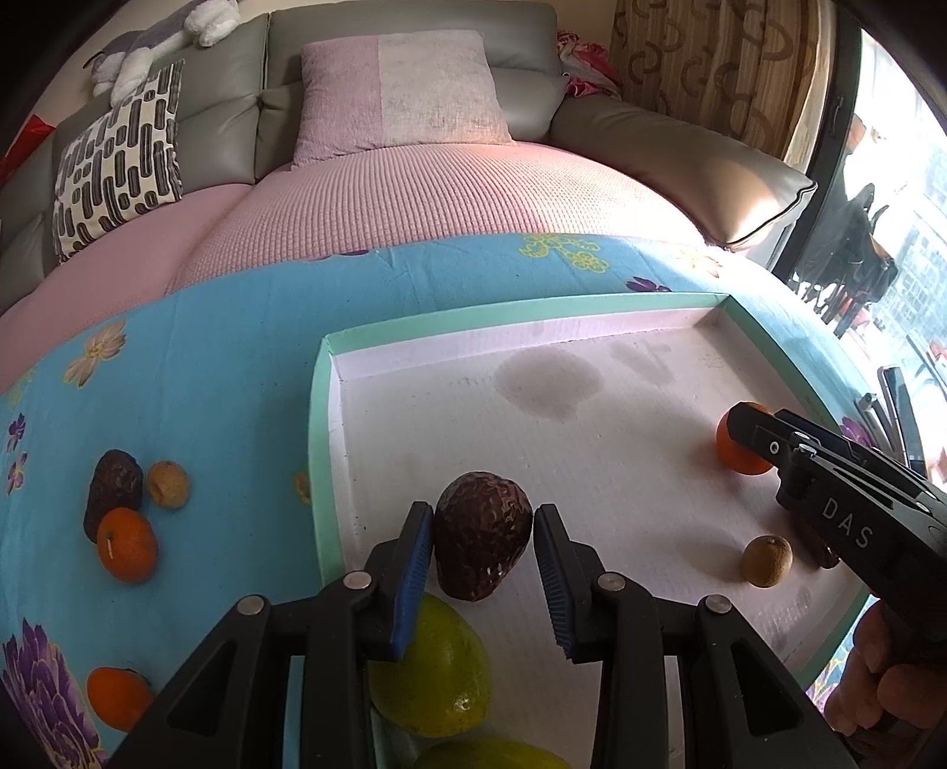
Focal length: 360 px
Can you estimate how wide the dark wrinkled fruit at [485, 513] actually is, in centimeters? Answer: The dark wrinkled fruit at [485, 513]: about 3.0 centimeters.
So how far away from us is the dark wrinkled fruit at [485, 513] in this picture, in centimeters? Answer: Looks like 10.6 centimeters.
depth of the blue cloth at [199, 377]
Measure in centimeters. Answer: 17.6 centimeters from the camera.
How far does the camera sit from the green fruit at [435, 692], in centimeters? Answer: 7.6 centimeters, roughly.
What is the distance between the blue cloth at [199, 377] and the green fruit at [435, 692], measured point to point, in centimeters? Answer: approx 21.5 centimeters
